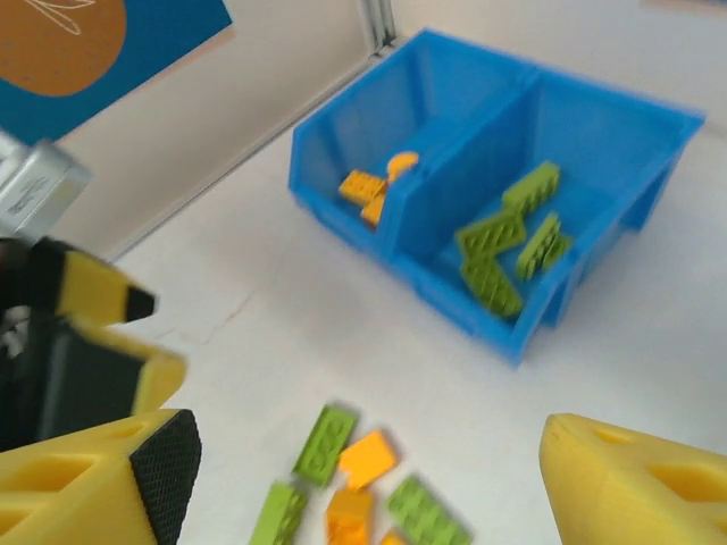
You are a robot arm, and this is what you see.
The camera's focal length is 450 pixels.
| the bright blue two-compartment plastic bin depth from viewpoint | 41.2 cm |
| farther one between the green brick near (278,521) and the lime green lego near (334,426) | the lime green lego |
| length estimate for the lime green lego near (334,426) | 6.5 cm |
| real distance the bright blue two-compartment plastic bin near (483,114) to the lime green lego near (334,426) | 31.4 cm |
